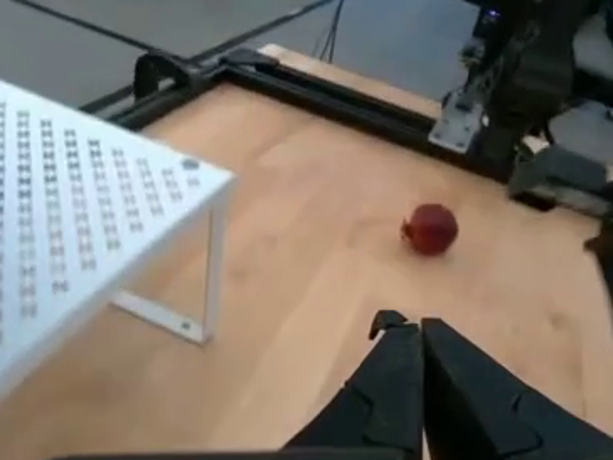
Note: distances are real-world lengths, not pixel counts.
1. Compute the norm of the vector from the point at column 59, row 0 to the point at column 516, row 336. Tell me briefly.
It's about 344.1 centimetres.
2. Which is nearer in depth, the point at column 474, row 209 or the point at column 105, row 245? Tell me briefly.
Closer: the point at column 105, row 245
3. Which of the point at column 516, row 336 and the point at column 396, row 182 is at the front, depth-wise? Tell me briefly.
The point at column 516, row 336 is in front.
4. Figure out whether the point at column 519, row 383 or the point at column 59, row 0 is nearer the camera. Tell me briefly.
The point at column 519, row 383 is nearer the lens.
